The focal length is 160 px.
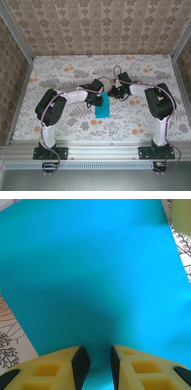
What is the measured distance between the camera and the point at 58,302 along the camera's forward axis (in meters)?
0.08

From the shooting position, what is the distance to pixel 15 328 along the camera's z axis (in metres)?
0.08

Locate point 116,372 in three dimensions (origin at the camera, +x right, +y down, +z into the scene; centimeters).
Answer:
(1.1, 4.0, 7.9)

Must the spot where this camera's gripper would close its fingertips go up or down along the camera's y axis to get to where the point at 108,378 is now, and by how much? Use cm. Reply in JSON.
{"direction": "down", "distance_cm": 1.7}

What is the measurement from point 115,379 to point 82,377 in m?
0.02

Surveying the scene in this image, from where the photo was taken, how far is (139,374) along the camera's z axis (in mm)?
59

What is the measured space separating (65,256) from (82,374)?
0.211 feet

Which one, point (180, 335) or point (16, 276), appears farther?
point (180, 335)

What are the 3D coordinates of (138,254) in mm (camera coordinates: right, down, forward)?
(25, -22, 88)

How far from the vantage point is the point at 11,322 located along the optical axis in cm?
8.1

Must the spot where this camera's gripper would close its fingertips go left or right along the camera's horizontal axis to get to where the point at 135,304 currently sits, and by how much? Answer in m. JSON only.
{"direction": "right", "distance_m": 0.023}

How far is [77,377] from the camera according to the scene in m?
0.08

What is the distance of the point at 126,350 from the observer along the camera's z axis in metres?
0.08

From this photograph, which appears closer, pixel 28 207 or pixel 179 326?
pixel 28 207

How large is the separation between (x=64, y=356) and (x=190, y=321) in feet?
0.27

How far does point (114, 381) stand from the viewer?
0.271 ft

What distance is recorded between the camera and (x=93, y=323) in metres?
0.09

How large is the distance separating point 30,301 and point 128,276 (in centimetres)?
5.6

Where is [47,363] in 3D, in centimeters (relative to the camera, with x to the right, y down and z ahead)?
(-2.1, 3.1, 6.9)

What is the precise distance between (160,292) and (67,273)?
5.6 centimetres

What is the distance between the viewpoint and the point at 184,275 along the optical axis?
95 mm

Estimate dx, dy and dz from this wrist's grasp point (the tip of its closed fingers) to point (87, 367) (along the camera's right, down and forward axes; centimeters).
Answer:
(-0.5, 0.8, -0.4)

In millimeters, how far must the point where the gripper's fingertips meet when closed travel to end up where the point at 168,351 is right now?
48

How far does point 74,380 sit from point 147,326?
5.2cm
